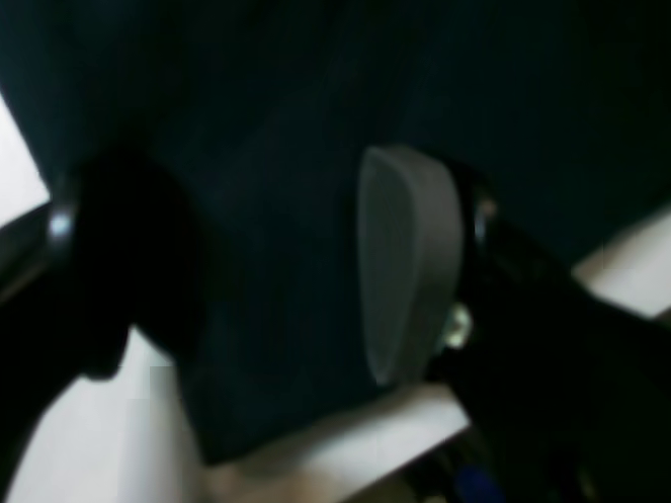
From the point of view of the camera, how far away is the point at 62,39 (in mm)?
114

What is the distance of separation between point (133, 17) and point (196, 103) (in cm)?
2.4

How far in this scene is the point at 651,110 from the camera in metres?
0.144

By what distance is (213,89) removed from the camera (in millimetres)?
125

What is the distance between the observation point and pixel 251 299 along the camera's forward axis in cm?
12.5

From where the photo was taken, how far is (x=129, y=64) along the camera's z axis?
118mm

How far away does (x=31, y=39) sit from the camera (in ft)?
0.369

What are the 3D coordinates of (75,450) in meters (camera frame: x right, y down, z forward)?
(-0.062, 0.048, 0.127)

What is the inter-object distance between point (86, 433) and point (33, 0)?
3.99 inches

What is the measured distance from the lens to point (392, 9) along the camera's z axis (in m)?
0.133

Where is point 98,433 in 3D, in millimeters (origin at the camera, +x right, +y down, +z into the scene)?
(-57, 44, 127)

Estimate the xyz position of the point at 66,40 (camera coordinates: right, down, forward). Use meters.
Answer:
(-0.061, -0.047, 0.114)

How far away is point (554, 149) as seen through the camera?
5.62 inches

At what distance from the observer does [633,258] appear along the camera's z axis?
150 mm
